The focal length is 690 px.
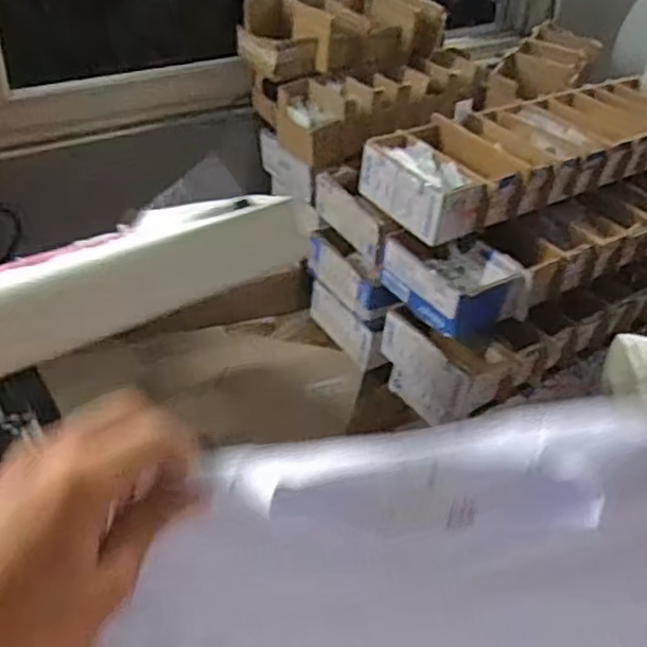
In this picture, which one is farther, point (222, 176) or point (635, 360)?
point (222, 176)

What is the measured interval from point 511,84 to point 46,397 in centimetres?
87.1

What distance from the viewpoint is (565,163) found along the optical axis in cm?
92.3

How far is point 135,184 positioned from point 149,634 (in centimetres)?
85.2

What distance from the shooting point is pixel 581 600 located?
329mm

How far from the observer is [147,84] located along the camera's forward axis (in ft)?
3.392

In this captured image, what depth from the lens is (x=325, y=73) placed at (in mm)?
1029

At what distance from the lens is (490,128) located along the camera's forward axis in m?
0.985

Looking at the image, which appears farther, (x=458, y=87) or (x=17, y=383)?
(x=458, y=87)

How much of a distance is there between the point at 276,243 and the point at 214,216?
4.5 centimetres

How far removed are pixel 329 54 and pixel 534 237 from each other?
1.346 ft

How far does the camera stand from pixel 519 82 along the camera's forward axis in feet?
3.799

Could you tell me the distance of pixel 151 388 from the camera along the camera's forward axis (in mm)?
975

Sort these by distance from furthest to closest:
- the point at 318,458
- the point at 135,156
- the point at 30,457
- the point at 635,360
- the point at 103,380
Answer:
1. the point at 135,156
2. the point at 103,380
3. the point at 635,360
4. the point at 318,458
5. the point at 30,457

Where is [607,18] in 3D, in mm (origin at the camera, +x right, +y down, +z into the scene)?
(733, -787, 1762)

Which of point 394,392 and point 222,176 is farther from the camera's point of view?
point 222,176

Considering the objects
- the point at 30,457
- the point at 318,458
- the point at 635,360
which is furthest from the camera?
the point at 635,360

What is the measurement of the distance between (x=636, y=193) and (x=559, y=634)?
89.3 cm

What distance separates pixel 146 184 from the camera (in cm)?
108.2

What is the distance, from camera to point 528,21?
1470 mm

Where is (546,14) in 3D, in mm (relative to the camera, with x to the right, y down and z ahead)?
(467, -647, 1430)

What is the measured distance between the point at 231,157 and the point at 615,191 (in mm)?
615

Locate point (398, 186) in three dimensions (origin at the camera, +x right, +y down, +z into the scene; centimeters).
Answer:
(9.6, -17.7, 88.3)
